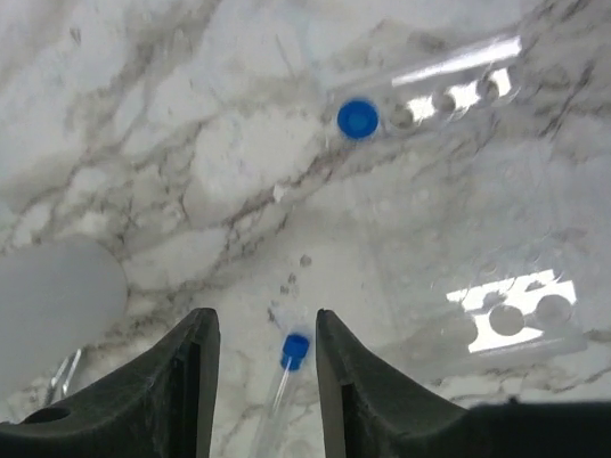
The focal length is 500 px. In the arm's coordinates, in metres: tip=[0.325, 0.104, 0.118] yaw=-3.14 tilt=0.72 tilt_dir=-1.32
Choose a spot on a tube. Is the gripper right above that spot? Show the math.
Tube: pixel (282, 391)
Spot straight below the gripper: (318, 258)
Error right in the picture ≈ -0.020 m
Error up in the picture ≈ -0.075 m
Picture right, in the arm's axes = (cos(yaw), sin(yaw)) = (cos(-3.14), sin(-3.14)) = (-1.000, -0.002)
Picture up, in the arm's axes = (-sin(yaw), cos(yaw)) = (0.002, -1.000)
Move = error right × picture right + error up × picture up = -0.020 × (-1.000, -0.002) + (-0.075) × (0.002, -1.000) = (0.020, 0.075) m
Goal = tip + move = (0.325, 0.104) + (0.020, 0.075) = (0.345, 0.179) m
Length of the move = √(0.020² + 0.075²) = 0.078 m
Lined up (within 0.02 m)? 0.078 ≥ 0.02, so no
